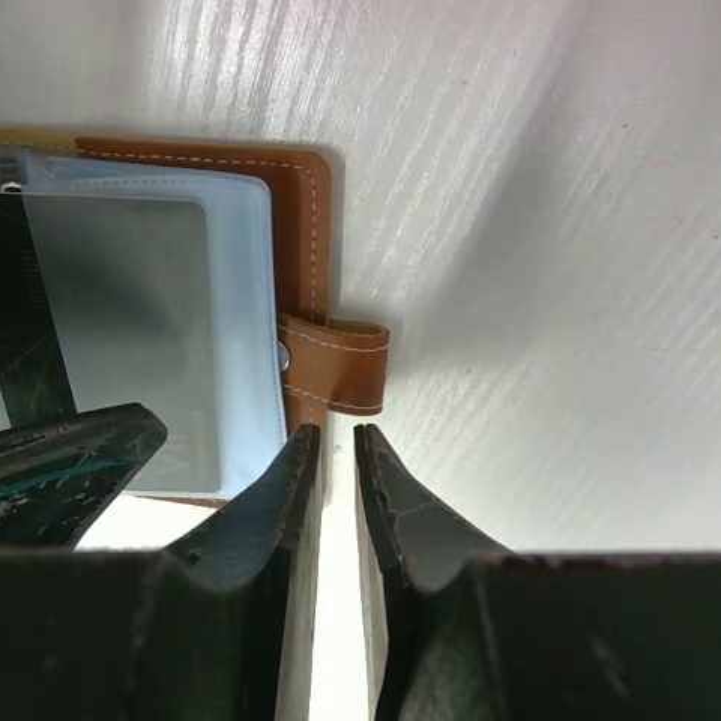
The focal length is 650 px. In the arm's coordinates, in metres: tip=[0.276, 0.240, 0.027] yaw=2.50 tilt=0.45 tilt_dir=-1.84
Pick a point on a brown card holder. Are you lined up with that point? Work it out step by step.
Brown card holder: pixel (338, 349)
Where the gripper would land: (344, 409)
Error right in the image ≈ -0.001 m
Error up in the image ≈ 0.017 m
Image right, in the arm's axes = (cos(yaw), sin(yaw)) = (cos(2.50), sin(2.50)) = (-0.801, 0.598)
Image up, in the arm's axes = (-sin(yaw), cos(yaw)) = (-0.598, -0.801)
Move = error right × image right + error up × image up = -0.001 × (-0.801, 0.598) + 0.017 × (-0.598, -0.801) = (-0.009, -0.014) m
Goal = tip + move = (0.276, 0.240) + (-0.009, -0.014) = (0.267, 0.226) m
Length of the move = √((-0.009)² + (-0.014)²) = 0.017 m
Lined up (within 0.02 m)? 0.017 < 0.02, so yes
